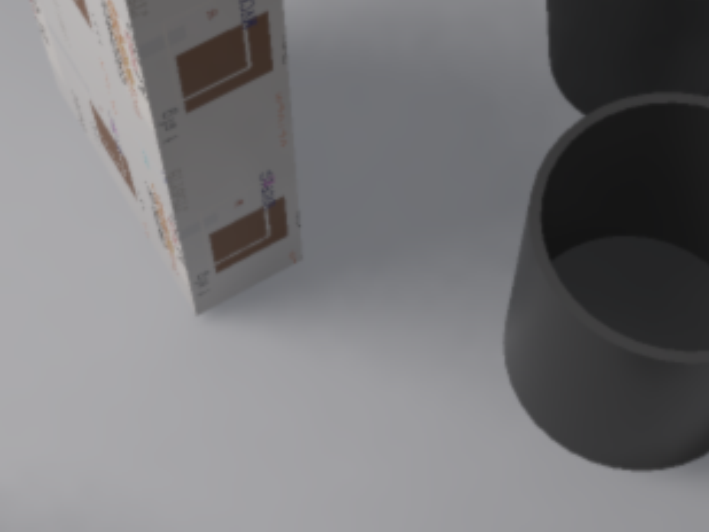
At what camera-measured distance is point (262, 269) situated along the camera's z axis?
0.483 meters

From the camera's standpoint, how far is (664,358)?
39.1cm

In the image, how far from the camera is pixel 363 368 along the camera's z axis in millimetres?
478

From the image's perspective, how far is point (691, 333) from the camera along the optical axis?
478mm

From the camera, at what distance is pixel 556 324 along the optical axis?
16.12 inches

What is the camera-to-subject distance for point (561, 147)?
16.40 inches

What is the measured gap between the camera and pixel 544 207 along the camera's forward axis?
1.431 feet
